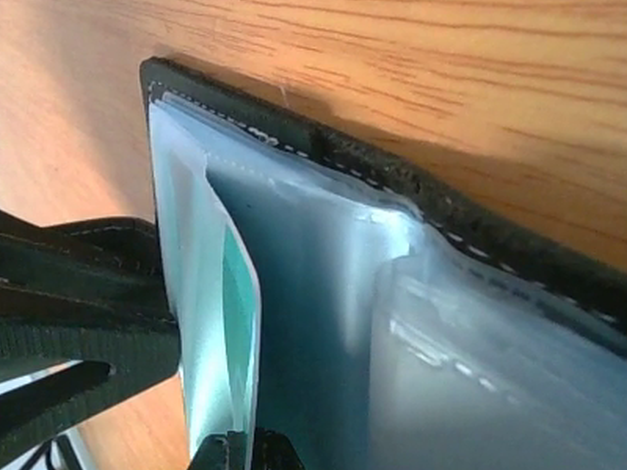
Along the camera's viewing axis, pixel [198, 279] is 4.2 in out.
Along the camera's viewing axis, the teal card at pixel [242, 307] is 3.3 in out.
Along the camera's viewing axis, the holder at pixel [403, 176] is 2.6 in out.
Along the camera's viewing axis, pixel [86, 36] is 6.0 in out.
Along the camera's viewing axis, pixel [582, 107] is 2.0 in out.
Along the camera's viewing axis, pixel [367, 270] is 2.8 in out.
